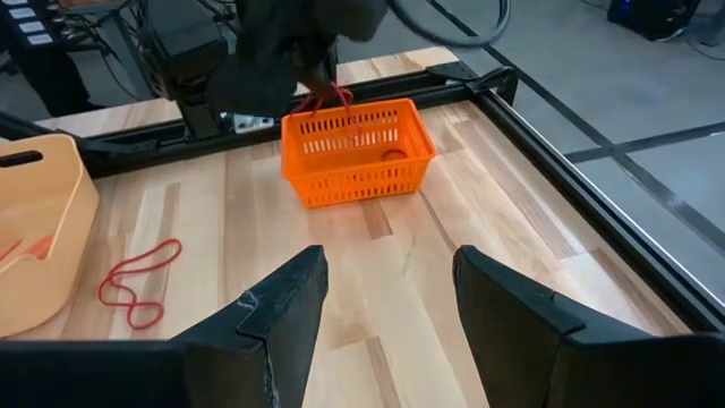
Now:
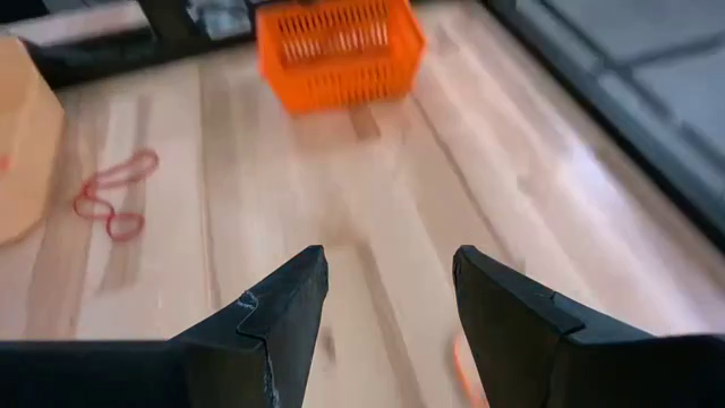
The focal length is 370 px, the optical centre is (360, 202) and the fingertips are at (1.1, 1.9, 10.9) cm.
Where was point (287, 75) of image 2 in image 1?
[305, 172]
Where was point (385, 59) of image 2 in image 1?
[396, 160]
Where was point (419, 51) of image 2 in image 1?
[427, 154]
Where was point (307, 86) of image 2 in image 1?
[323, 183]
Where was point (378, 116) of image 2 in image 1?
[389, 210]
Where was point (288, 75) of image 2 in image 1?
[306, 172]
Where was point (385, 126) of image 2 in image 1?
[395, 220]
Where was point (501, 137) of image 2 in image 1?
[504, 235]
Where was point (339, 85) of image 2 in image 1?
[353, 182]
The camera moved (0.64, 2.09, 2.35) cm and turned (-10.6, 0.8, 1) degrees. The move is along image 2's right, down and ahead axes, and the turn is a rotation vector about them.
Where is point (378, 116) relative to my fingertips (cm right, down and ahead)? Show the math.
Match in image 1: (389, 210)
Lens distortion: small
With the camera's turn undone = (389, 210) rotated by (10.6, -0.8, -1) degrees = (384, 141)
Parallax in y = 141 − 116 = 25 px
Pixels from centre = 141 − 202 = -61 px
Depth = (focal length × move down − pixels from centre × move ahead) ÷ parallax = (370 × 2.09 − (-61) × 2.35) ÷ 25 = (773.3 − (-143.35)) ÷ 25 = 916.65 ÷ 25 = 36.7 cm
Right of the camera = (x − centre x) × depth ÷ focal length = (378 − 360) × 36.7 ÷ 370 = 1.8 cm
Down from the camera = (y − centre y) × depth ÷ focal length = (116 − 202) × 36.7 ÷ 370 = -8.5 cm
From the fingertips = (right, down, depth) − fingertips = (1.8, -8.5, 36.7) − (1.1, 1.9, 10.9) = (0.7, -10.4, 25.8) cm
Between the fingers? no
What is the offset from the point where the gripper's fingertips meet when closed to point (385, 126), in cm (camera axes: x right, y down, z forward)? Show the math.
Match in image 1: (395, 220)
Lens distortion: small
With the camera's turn undone = (395, 220) rotated by (10.6, -0.8, -1) degrees = (390, 151)
Parallax in y = 151 − 126 = 25 px
Pixels from centre = 151 − 202 = -51 px
Depth = (focal length × move down − pixels from centre × move ahead) ÷ parallax = (370 × 2.09 − (-51) × 2.35) ÷ 25 = (773.3 − (-119.85)) ÷ 25 = 893.15 ÷ 25 = 35.7 cm
Right of the camera = (x − centre x) × depth ÷ focal length = (385 − 360) × 35.7 ÷ 370 = 2.4 cm
Down from the camera = (y − centre y) × depth ÷ focal length = (126 − 202) × 35.7 ÷ 370 = -7.3 cm
From the fingertips = (right, down, depth) − fingertips = (2.4, -7.3, 35.7) − (1.1, 1.9, 10.9) = (1.3, -9.2, 24.8) cm
Between the fingers? no
